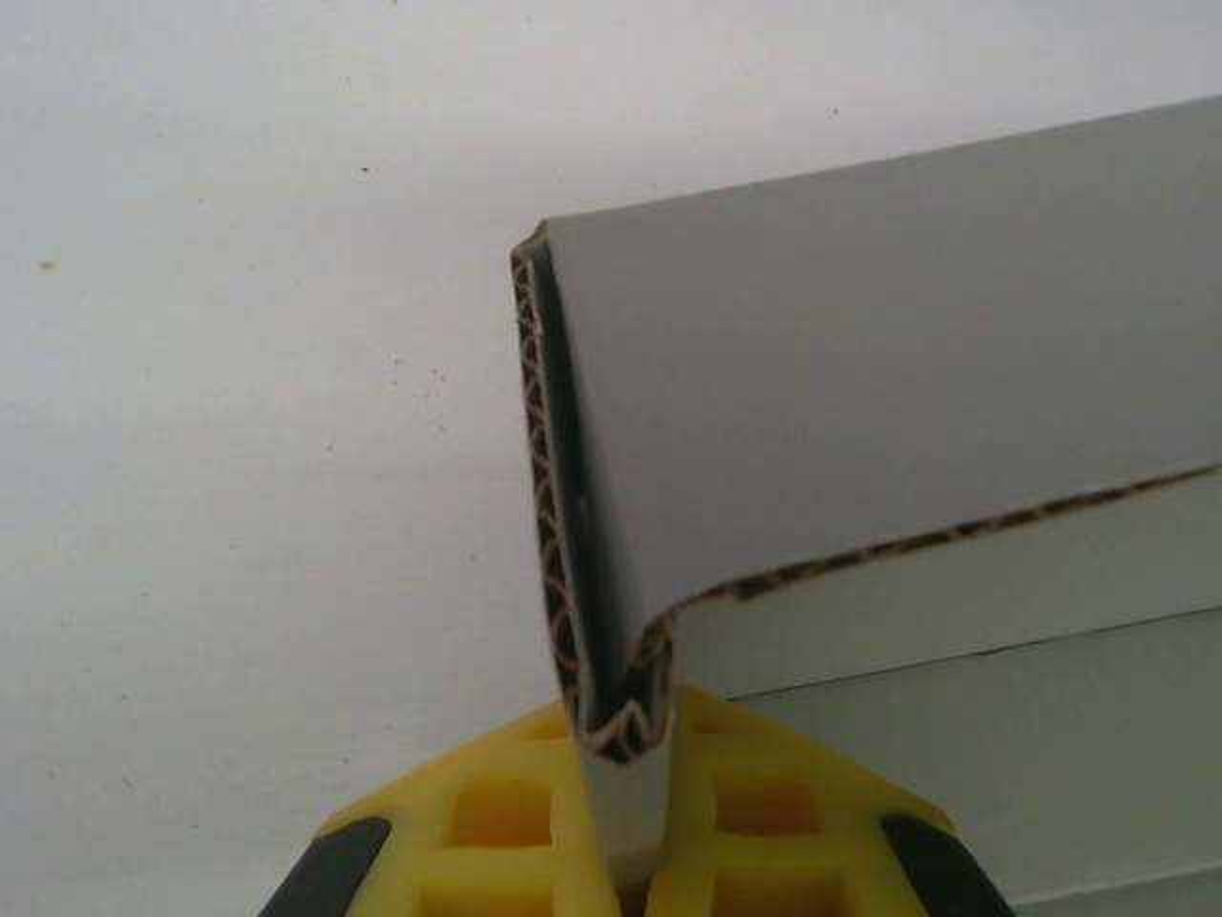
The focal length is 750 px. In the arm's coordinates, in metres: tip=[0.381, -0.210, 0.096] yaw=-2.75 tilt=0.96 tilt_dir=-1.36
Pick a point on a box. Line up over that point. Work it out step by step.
Box: pixel (898, 344)
Where the gripper would land: (528, 782)
Error right in the image ~ 0.022 m
Error up in the image ~ 0.037 m
Image right, in the arm's axes = (cos(yaw), sin(yaw)) = (cos(-2.75), sin(-2.75)) = (-0.924, -0.382)
Image up, in the arm's axes = (-sin(yaw), cos(yaw)) = (0.382, -0.924)
Move = error right * image right + error up * image up = 0.022 * (-0.924, -0.382) + 0.037 * (0.382, -0.924) = (-0.006, -0.043) m
Goal = tip + move = (0.381, -0.210) + (-0.006, -0.043) = (0.375, -0.253) m
Length of the move = sqrt((-0.006)**2 + (-0.043)**2) = 0.043 m
Already lined up (within 0.02 m)? 0.043 >= 0.02, so no
